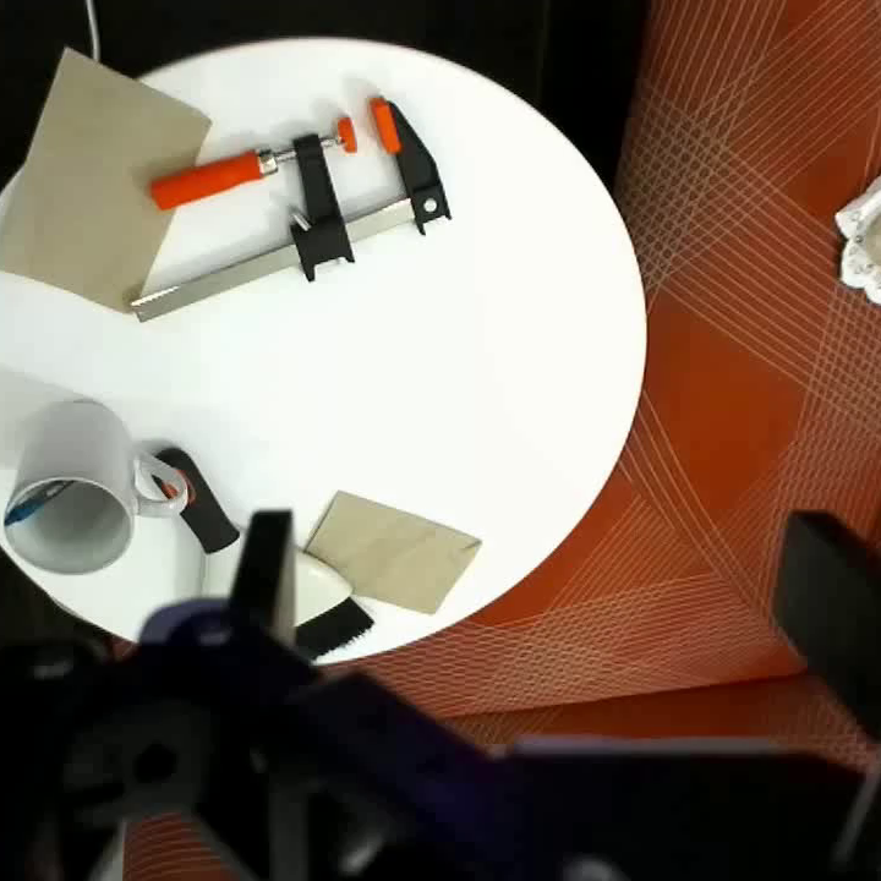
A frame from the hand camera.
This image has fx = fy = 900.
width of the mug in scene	12 centimeters
